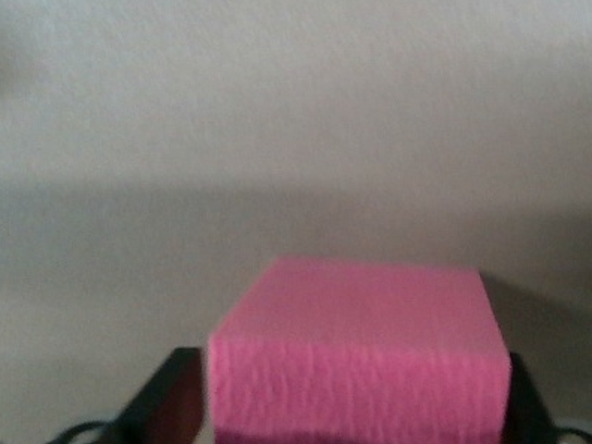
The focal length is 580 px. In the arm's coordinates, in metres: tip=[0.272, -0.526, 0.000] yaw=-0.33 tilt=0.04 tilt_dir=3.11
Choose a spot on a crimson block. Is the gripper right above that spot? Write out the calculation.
Crimson block: at (356, 396)
Going straight down, the gripper lands at: (346, 389)
Offset right in the image ≈ 0.008 m
Offset up in the image ≈ 0.024 m
Image right, in the arm's axes = (cos(yaw), sin(yaw)) = (cos(-0.33), sin(-0.33)) = (0.946, -0.324)
Image up, in the arm's axes = (-sin(yaw), cos(yaw)) = (0.324, 0.946)
Move = offset right × image right + offset up × image up = 0.008 × (0.946, -0.324) + 0.024 × (0.324, 0.946) = (0.015, 0.020) m
Target = tip + move = (0.272, -0.526) + (0.015, 0.020) = (0.287, -0.506) m
Length of the move = √(0.015² + 0.020²) = 0.025 m
Lined up (within 0.02 m)? 0.025 ≥ 0.02, so no
